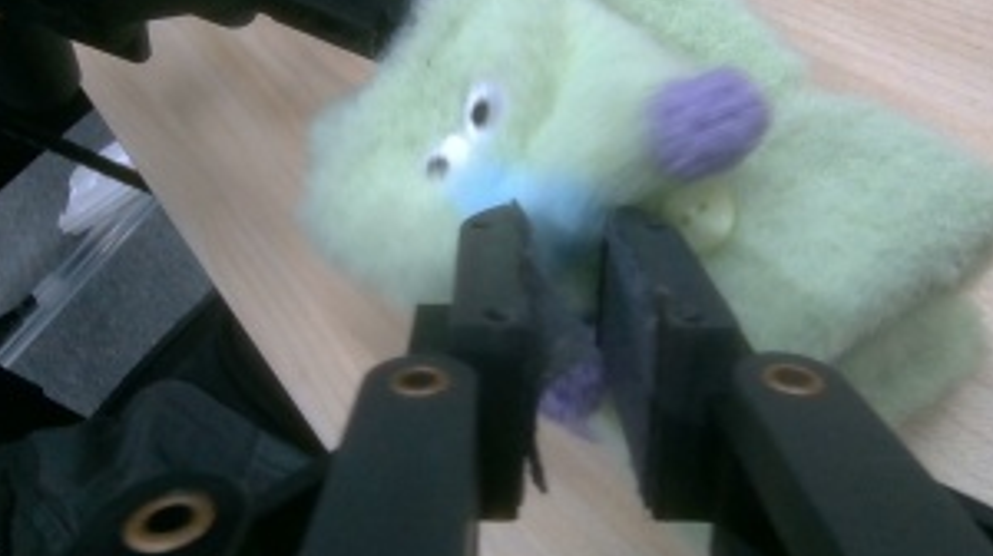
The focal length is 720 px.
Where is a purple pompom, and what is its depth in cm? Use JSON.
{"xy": [709, 114], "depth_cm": 8.6}
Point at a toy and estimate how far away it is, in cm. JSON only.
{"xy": [561, 97], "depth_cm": 10.0}
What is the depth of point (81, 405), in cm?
114.1
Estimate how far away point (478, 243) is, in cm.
8.8
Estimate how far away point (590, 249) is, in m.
0.095
